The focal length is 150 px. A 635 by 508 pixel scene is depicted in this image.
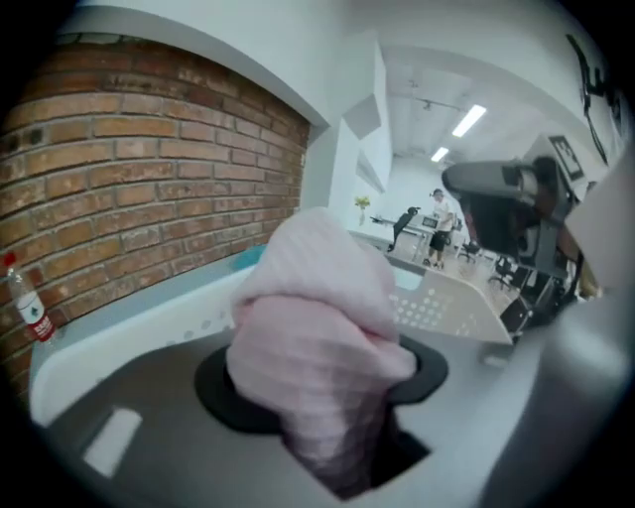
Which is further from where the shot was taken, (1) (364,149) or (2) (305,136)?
(1) (364,149)

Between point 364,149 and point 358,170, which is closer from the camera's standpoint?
point 364,149

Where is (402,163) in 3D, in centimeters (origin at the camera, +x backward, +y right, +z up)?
(-461.4, 303.2, 307.9)

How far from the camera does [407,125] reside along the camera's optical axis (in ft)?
8.885

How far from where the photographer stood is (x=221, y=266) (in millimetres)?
488

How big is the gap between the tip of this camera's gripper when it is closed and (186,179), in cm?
52.6

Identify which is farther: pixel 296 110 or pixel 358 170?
pixel 358 170

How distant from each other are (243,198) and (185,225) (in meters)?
0.246

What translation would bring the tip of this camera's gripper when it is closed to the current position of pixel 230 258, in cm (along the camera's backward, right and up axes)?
(-44.0, -36.3, 1.0)

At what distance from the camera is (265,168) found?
59.3 centimetres

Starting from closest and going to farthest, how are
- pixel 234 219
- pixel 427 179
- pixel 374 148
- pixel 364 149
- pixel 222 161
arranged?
pixel 222 161 → pixel 234 219 → pixel 364 149 → pixel 374 148 → pixel 427 179

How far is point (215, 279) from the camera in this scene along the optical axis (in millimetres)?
421

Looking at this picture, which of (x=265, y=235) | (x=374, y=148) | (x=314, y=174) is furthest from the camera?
(x=374, y=148)

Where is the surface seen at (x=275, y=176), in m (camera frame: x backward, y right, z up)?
(-0.660, -0.208, 0.342)

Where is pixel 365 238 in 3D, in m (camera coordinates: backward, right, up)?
(-1.216, 0.390, 0.076)

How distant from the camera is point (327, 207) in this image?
84.0 centimetres

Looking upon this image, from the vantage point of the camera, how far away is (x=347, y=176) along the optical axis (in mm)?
967

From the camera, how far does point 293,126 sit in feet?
2.088

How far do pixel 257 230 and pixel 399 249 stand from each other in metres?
3.628

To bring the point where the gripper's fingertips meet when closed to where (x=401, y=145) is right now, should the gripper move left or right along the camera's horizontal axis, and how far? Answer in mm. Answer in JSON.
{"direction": "right", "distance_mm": 2666}

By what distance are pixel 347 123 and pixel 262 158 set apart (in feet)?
1.883

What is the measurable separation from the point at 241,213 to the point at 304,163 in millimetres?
501

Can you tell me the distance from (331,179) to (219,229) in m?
0.614

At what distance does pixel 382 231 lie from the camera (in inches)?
56.81

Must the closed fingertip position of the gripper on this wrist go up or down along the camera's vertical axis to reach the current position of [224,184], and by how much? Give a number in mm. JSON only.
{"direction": "up", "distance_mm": 279}

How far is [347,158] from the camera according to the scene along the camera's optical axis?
2.880 ft

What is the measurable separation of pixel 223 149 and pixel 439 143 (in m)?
5.216
